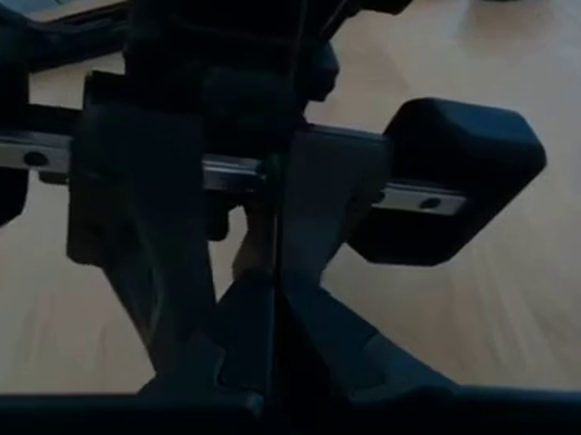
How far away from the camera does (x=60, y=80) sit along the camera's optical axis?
0.43 meters

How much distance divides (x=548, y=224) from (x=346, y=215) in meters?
0.14

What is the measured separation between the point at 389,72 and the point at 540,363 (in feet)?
0.70

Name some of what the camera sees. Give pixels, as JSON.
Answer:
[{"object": "ziptie", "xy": [272, 253]}]

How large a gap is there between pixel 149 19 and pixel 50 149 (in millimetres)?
45

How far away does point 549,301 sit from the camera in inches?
8.50

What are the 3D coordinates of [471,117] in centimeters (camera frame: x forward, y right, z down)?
(16.8, 5.5, -3.1)

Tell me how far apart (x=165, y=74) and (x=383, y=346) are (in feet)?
0.33

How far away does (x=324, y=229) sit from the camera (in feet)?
0.44

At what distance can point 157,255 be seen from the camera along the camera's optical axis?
11.2cm

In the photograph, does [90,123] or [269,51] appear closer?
[90,123]

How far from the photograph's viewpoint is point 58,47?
446 millimetres

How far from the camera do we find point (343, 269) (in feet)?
0.79

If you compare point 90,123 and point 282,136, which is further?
point 282,136

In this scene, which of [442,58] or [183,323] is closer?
[183,323]

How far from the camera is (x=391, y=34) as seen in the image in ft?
1.28

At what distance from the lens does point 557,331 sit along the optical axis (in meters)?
0.21

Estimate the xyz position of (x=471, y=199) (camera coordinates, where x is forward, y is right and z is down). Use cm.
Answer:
(17.7, 5.7, -0.6)
